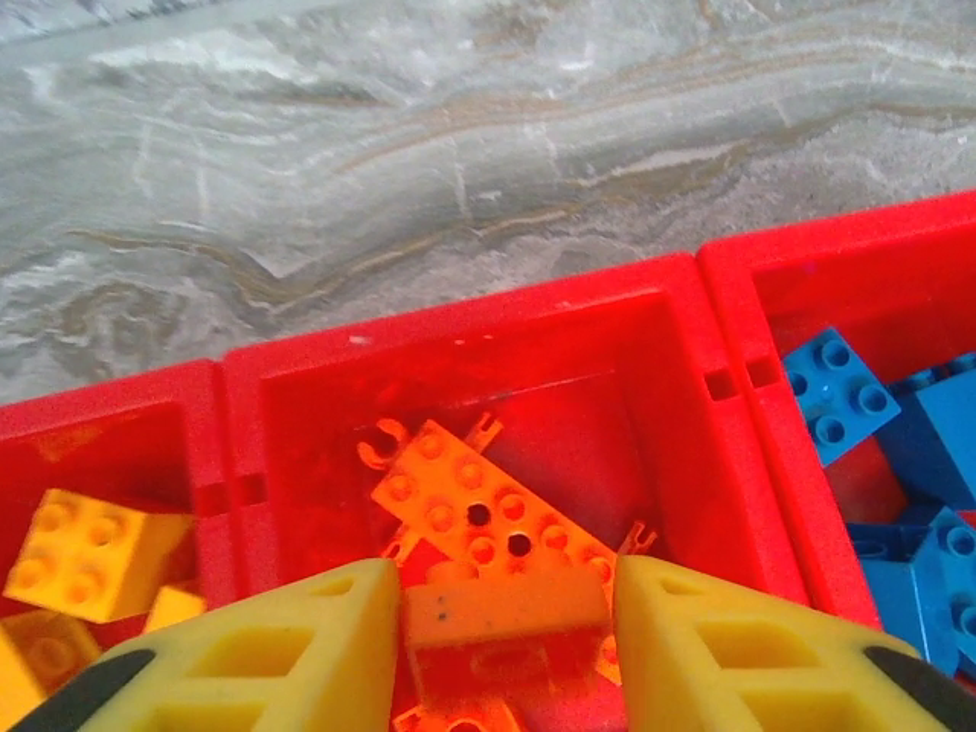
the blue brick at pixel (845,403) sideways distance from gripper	Right by 10 cm
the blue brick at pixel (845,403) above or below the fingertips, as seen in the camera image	Above
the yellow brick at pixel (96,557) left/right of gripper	Left
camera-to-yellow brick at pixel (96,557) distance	17 cm
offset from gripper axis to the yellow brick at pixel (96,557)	Left by 12 cm, down by 5 cm
